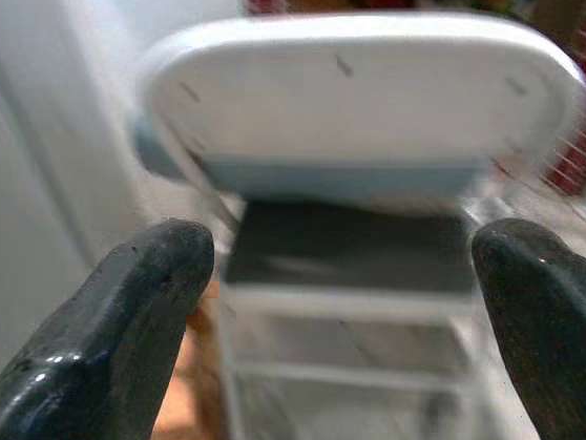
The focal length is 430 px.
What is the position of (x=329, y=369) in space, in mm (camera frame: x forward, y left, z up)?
(759, -63, -266)

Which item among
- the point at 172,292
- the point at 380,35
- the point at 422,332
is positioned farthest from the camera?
the point at 422,332

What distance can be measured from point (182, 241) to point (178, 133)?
1.361 feet

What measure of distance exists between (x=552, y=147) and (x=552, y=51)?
0.131 metres

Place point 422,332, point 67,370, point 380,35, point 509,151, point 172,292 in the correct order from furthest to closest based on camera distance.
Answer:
point 422,332, point 509,151, point 380,35, point 172,292, point 67,370

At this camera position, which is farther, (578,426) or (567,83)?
(567,83)

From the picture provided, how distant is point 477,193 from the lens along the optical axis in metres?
0.527

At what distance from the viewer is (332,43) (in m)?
0.325

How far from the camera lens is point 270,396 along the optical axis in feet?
3.030

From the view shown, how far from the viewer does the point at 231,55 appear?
0.345m

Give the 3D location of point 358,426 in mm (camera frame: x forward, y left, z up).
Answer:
(871, -133, -424)

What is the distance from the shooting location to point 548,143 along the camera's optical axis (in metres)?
0.411

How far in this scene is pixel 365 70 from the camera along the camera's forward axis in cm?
35.0

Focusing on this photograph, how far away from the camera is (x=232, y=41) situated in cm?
33.1

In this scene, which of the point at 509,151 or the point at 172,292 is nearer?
the point at 172,292

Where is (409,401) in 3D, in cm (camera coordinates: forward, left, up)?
(90.4, -24.6, -38.8)

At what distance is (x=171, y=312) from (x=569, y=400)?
0.069 m

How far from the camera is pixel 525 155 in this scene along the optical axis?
0.436 meters

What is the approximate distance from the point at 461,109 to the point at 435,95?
1.31 inches

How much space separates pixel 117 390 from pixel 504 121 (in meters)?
0.414

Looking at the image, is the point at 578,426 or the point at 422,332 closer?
the point at 578,426

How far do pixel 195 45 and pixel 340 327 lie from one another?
2.647 feet

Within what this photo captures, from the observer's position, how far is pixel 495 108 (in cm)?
37.6
